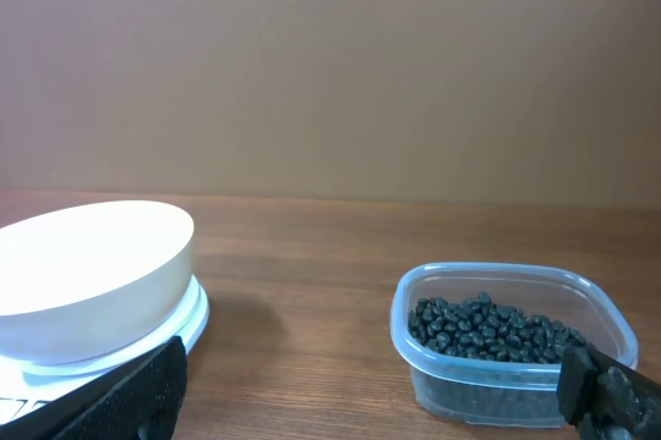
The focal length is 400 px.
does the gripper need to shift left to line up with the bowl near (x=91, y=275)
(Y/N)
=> Y
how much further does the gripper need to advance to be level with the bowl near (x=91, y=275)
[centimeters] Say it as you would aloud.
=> twenty-three centimetres
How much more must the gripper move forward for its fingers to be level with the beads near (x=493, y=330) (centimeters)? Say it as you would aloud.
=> sixteen centimetres
